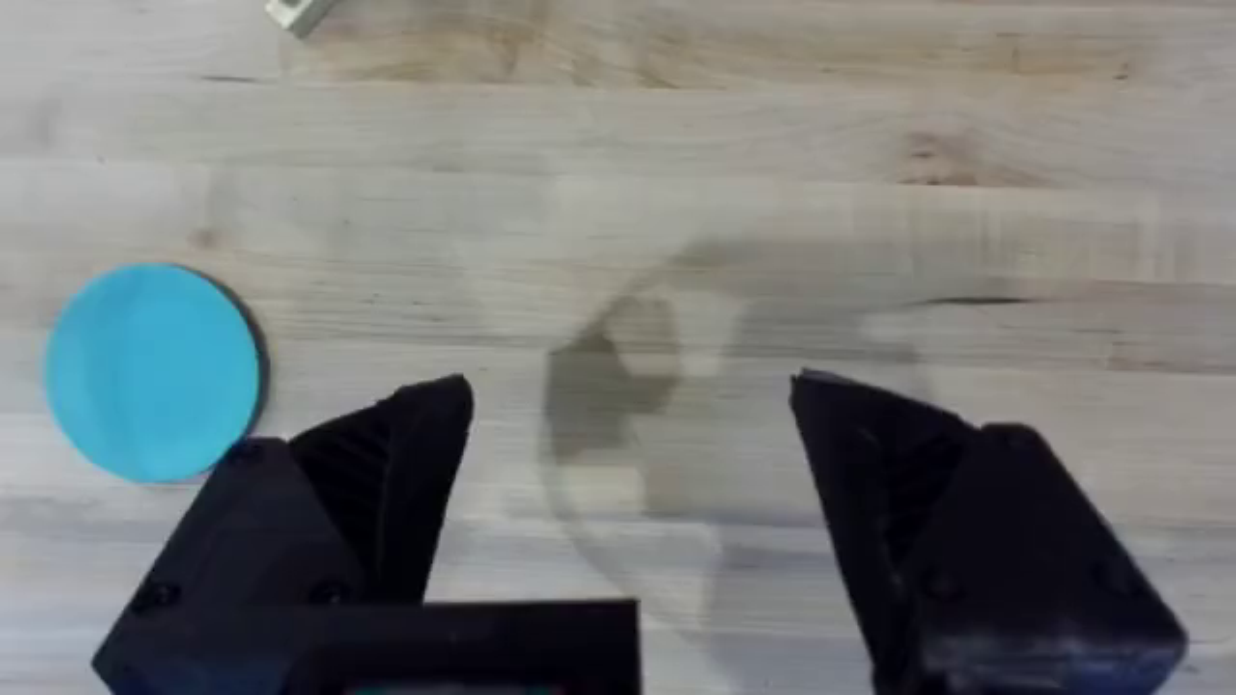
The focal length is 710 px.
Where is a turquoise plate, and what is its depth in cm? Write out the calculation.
Location: (153, 371)
Opposite edges: (76, 449), (232, 293)
Apparent span = √((232 - 76)² + (449 - 293)²) = 221 px
Actual span ≈ 12.0 cm
Distance = focal length × actual span / apparent span = 710 × 12.0 / 221 = 38.6 cm
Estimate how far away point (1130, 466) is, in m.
0.359
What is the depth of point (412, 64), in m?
0.367
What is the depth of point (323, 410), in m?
0.376
